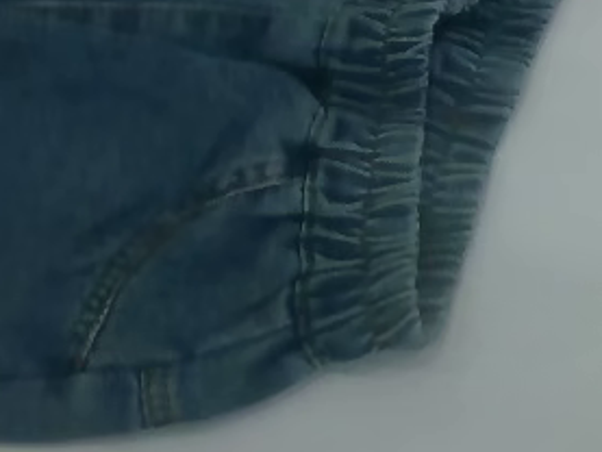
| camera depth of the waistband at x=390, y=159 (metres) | 0.504 |
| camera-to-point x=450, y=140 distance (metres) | 0.510 |
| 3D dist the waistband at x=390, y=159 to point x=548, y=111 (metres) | 0.066 |
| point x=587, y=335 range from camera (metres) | 0.464 |
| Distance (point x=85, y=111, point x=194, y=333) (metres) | 0.113 |
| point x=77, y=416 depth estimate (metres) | 0.471 |
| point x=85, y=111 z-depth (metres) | 0.535 |
